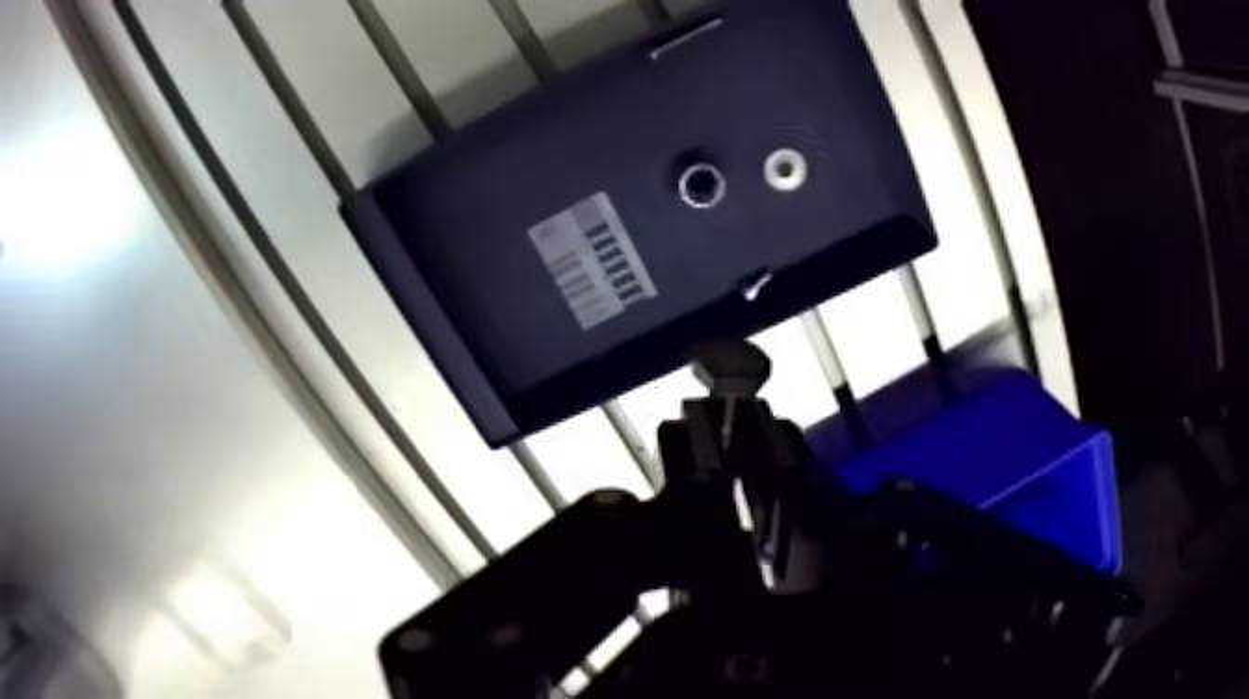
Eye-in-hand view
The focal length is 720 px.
How wide does the white barcode label measure?
1) 37 millimetres 2) 87 millimetres 3) 57 millimetres 4) 135 millimetres

1)

Pick the farther one: the black tray or the bolt.
1) the black tray 2) the bolt

1)

What distance is the pale washer from the camera at?
1) 187 millimetres 2) 126 millimetres 3) 278 millimetres

3)

